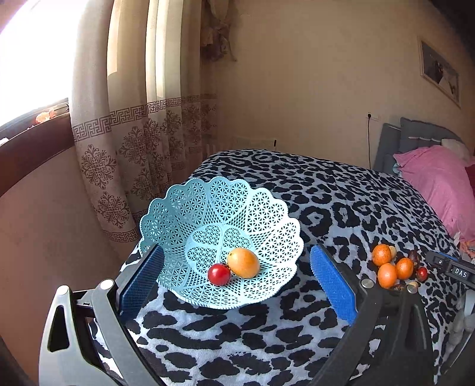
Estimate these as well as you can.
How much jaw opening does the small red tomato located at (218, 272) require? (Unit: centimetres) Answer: Somewhere near 2.8 centimetres.
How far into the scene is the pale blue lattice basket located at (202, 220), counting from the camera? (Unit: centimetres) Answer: Depth: 30.1 centimetres.
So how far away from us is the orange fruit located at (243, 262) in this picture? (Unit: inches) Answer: I'd estimate 8.4 inches.
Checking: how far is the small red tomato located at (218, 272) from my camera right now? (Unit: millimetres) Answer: The small red tomato located at (218, 272) sits about 210 millimetres away.
